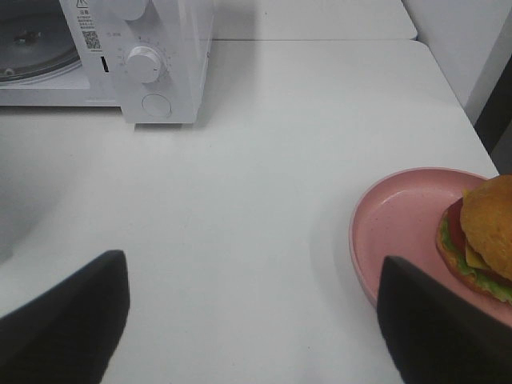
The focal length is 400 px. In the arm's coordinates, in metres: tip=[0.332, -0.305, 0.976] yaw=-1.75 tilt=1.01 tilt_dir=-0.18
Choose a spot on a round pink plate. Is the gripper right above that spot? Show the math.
Round pink plate: at (400, 223)
Spot straight below the gripper: below the picture
Error right in the picture ≈ 0.155 m
Error up in the picture ≈ 0.160 m
Picture right, in the arm's axes = (cos(yaw), sin(yaw)) = (cos(-1.75), sin(-1.75)) = (-0.178, -0.984)
Picture up, in the arm's axes = (-sin(yaw), cos(yaw)) = (0.984, -0.178)
Move = error right · picture right + error up · picture up = 0.155 · (-0.178, -0.984) + 0.160 · (0.984, -0.178) = (0.130, -0.181) m
Goal = tip + move = (0.332, -0.305) + (0.130, -0.181) = (0.462, -0.486) m
Length of the move = √(0.130² + (-0.181)²) = 0.223 m
Lined up (within 0.02 m)? 0.223 ≥ 0.02, so no
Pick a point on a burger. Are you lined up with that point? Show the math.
Burger: at (486, 238)
Spot straight below the gripper: below the picture
Error right in the picture ≈ 0.191 m
Error up in the picture ≈ 0.108 m
Picture right, in the arm's axes = (cos(yaw), sin(yaw)) = (cos(-1.75), sin(-1.75)) = (-0.178, -0.984)
Picture up, in the arm's axes = (-sin(yaw), cos(yaw)) = (0.984, -0.178)
Move = error right · picture right + error up · picture up = 0.191 · (-0.178, -0.984) + 0.108 · (0.984, -0.178) = (0.072, -0.207) m
Goal = tip + move = (0.332, -0.305) + (0.072, -0.207) = (0.404, -0.512) m
Length of the move = √(0.072² + (-0.207)²) = 0.219 m
Lined up (within 0.02 m)? 0.219 ≥ 0.02, so no
